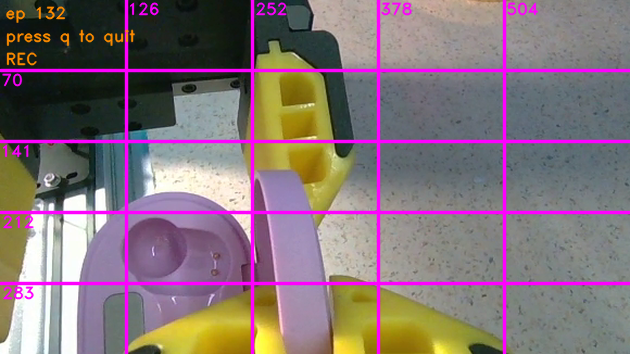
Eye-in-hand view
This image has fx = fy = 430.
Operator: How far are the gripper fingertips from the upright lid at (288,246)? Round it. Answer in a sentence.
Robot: That's about 0.03 meters.
